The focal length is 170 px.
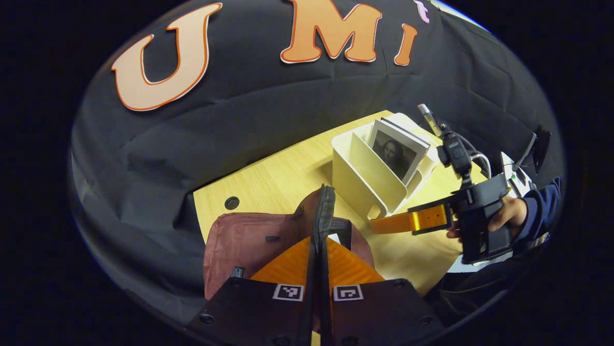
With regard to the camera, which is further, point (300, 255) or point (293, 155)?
point (293, 155)

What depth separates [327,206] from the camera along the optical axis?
6.24 inches

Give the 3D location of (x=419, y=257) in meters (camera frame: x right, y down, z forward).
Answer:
(0.323, 0.282, 0.343)

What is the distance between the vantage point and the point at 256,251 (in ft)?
1.082

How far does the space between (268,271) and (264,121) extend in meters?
0.480

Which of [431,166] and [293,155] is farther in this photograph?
[293,155]

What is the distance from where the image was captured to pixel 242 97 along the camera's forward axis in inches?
14.50

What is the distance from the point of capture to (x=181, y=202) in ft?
1.546

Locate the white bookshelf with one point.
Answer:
(367, 176)

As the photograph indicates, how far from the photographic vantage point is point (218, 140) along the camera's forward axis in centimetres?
43.0

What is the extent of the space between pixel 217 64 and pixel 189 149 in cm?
27.0

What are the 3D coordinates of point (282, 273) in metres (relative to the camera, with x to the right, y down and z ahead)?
(-0.016, 0.069, 0.084)

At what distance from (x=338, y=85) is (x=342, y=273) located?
23.92 inches

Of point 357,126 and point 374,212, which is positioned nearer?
point 374,212

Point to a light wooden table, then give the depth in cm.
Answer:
[288, 178], 57.9 cm

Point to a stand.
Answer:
(520,178)

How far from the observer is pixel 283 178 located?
58.0 cm

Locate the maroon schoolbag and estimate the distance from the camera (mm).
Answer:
(243,240), 343 mm

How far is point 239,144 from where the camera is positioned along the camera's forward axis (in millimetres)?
493

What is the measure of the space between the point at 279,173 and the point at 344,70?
476mm

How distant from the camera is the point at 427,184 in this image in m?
0.522
